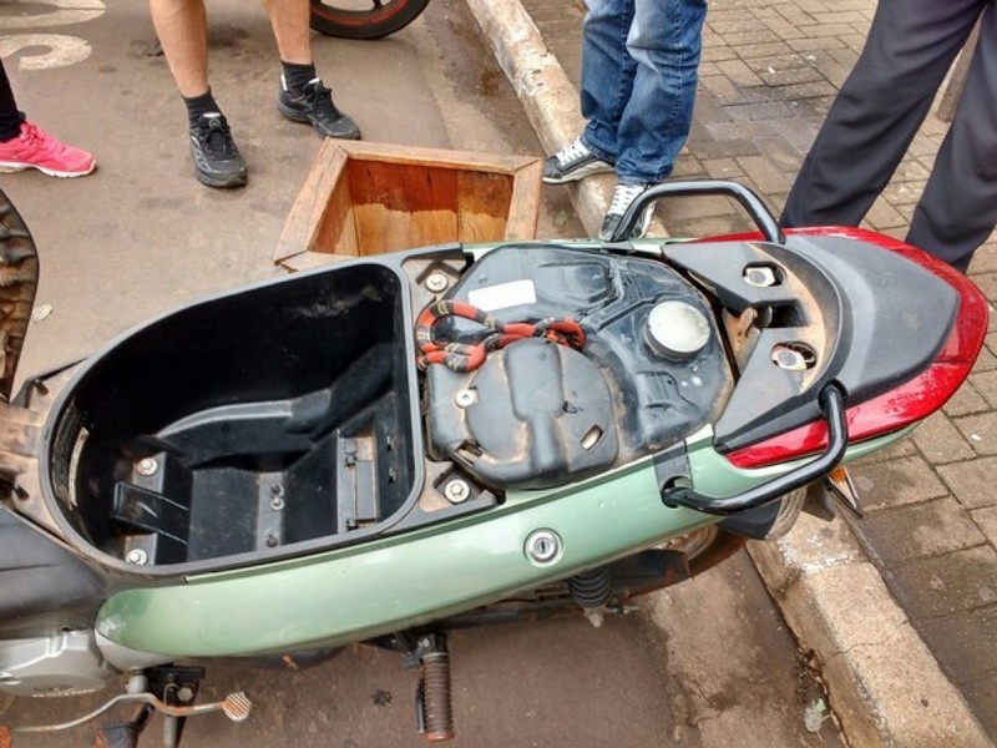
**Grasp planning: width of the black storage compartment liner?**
Around 26.0 cm.

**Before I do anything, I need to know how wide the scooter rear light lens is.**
Around 23.7 cm.

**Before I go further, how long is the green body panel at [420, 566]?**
Around 67.9 cm.

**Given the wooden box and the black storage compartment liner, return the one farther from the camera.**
The wooden box.

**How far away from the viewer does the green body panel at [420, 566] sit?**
Around 92.8 cm.

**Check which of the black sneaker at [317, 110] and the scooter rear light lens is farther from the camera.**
The black sneaker.

